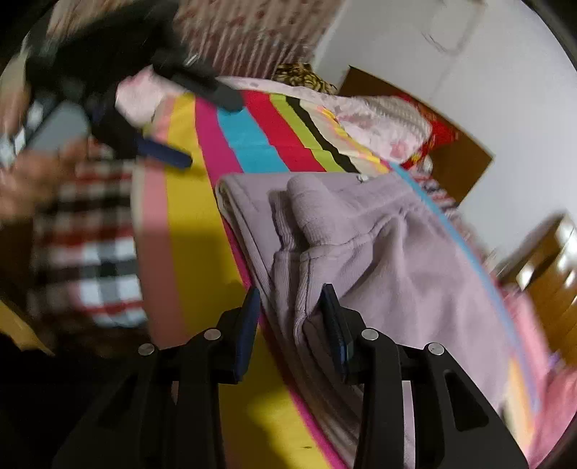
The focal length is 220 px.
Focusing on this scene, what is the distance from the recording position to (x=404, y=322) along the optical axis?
0.119 meters

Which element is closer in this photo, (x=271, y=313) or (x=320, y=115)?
(x=271, y=313)

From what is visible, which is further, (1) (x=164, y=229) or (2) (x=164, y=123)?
(2) (x=164, y=123)

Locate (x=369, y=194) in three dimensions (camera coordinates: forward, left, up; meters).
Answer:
(0.194, -0.072, 0.041)

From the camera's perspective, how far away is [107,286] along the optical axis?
27.6 cm

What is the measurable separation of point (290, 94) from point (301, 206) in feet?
4.013

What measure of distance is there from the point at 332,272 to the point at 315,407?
0.083 metres

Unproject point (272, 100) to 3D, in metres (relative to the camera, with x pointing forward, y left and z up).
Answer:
(0.439, 0.043, 0.319)

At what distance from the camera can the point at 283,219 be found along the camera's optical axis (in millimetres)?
159

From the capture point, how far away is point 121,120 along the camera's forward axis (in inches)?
4.83

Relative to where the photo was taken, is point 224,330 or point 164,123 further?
point 164,123

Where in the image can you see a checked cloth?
(90,253)

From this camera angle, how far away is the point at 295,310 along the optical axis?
116 mm

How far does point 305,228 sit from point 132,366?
0.121 meters

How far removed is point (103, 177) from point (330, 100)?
1.408 m

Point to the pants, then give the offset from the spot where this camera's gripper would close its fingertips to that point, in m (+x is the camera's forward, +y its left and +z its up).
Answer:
[379, 260], offset (0.019, -0.061, 0.022)

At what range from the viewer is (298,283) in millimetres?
131

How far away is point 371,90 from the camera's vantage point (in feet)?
5.051

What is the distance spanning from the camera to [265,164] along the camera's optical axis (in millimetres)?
274
